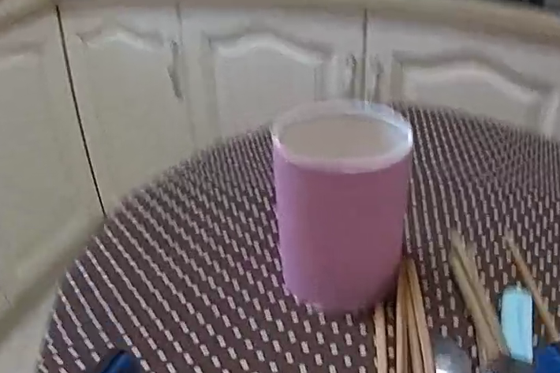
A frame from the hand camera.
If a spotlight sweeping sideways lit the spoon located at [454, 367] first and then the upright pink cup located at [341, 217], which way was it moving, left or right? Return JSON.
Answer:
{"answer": "left"}
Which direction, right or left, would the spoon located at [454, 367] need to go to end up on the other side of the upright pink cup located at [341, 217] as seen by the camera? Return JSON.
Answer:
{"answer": "left"}
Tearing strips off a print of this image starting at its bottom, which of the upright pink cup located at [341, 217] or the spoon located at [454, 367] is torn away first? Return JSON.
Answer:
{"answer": "the spoon"}
